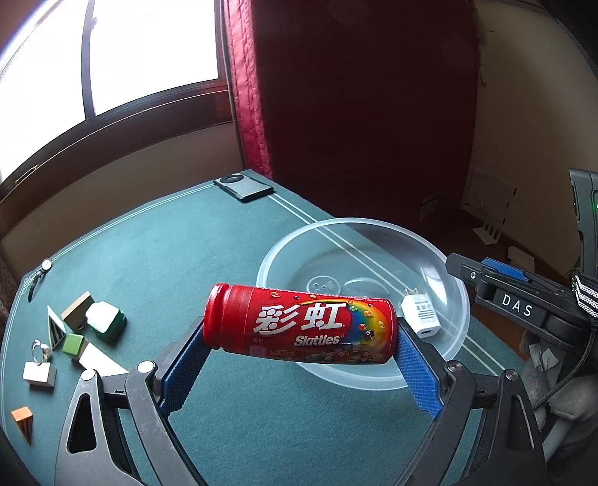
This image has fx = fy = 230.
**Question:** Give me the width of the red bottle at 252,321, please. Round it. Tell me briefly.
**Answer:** The estimated width of the red bottle at 252,321 is 3 centimetres.

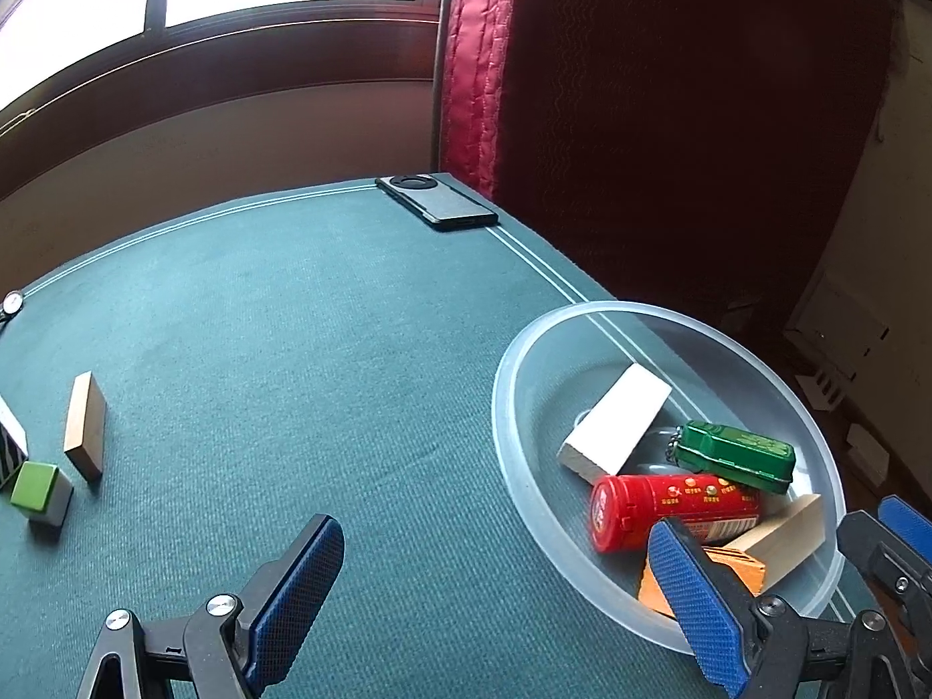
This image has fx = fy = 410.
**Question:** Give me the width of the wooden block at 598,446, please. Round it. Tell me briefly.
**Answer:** The estimated width of the wooden block at 598,446 is 3 centimetres.

